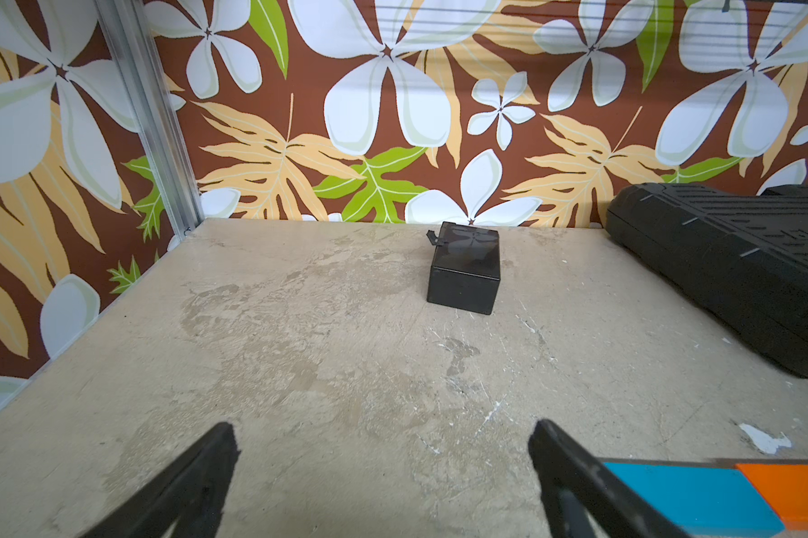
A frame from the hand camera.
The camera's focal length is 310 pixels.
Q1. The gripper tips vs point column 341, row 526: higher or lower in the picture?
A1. higher

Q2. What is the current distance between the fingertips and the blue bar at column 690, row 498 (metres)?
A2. 0.211 m

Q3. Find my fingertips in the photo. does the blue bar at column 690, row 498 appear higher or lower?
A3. lower

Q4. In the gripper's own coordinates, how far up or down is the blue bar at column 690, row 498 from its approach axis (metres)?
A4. down 0.107 m

